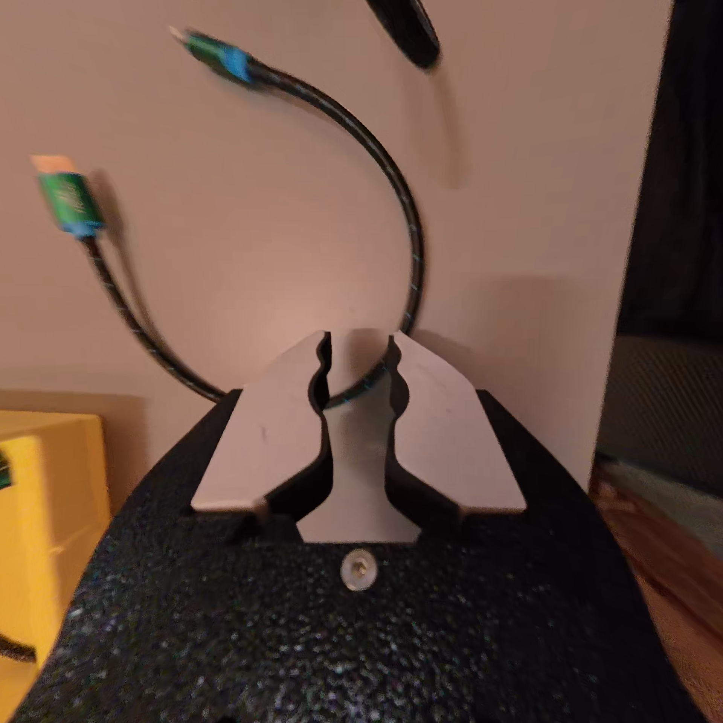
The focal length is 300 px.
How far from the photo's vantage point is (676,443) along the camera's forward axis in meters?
0.189

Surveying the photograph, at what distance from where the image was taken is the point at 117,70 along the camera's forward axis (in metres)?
0.168

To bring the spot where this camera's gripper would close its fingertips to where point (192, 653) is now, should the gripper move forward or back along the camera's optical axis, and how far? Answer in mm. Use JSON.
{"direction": "back", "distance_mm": 102}

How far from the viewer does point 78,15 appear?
0.546ft

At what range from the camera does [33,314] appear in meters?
0.192

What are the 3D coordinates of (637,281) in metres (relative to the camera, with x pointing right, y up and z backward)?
(0.204, 0.059, -0.224)

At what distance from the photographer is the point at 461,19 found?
14.8 centimetres

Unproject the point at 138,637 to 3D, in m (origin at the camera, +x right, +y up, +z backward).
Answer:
(-0.031, -0.038, -0.042)

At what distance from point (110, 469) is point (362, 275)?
20.7 centimetres

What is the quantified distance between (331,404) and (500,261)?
0.396 feet

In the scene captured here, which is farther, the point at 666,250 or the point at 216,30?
the point at 666,250

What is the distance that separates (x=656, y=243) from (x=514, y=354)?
153mm

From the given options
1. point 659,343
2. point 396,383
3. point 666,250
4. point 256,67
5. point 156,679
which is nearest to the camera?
point 156,679

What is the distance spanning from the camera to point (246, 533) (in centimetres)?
6.1

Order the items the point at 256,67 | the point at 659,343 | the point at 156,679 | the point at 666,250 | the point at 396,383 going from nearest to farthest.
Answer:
the point at 156,679
the point at 396,383
the point at 256,67
the point at 659,343
the point at 666,250

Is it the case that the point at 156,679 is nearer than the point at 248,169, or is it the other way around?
the point at 156,679

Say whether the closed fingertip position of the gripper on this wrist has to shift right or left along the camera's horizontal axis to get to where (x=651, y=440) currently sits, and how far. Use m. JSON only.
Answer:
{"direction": "right", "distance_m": 0.183}

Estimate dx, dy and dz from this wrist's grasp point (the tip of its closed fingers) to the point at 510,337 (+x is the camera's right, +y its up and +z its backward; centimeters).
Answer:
(8.1, 0.2, -2.1)

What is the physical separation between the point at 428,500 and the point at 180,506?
0.170 feet

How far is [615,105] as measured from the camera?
146 mm

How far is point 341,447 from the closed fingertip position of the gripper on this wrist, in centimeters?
7.4

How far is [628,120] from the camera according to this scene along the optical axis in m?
0.146

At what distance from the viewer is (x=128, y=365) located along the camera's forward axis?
190 millimetres

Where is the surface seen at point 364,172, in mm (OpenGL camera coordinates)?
(2, 101, -162)

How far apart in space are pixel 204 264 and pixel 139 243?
0.042 meters

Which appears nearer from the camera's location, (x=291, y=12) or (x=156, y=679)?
(x=156, y=679)

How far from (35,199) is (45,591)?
8.59 inches
